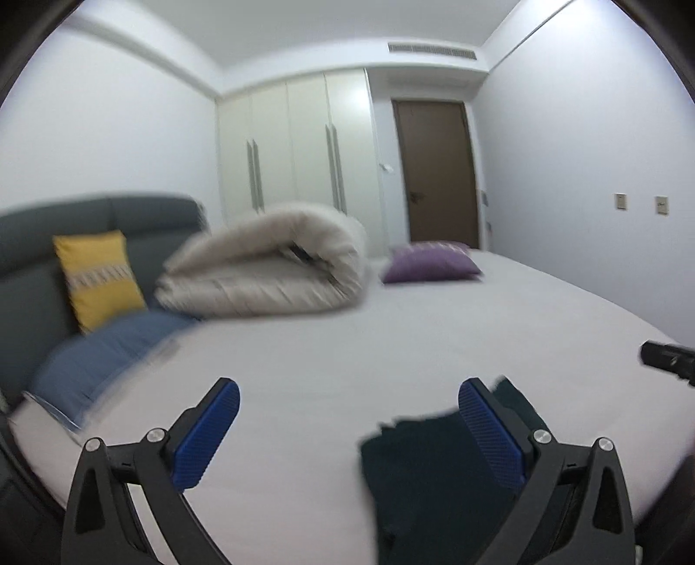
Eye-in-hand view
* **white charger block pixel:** Not in this picture.
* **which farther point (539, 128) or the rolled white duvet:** Point (539, 128).
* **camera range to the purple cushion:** 40.9 inches.
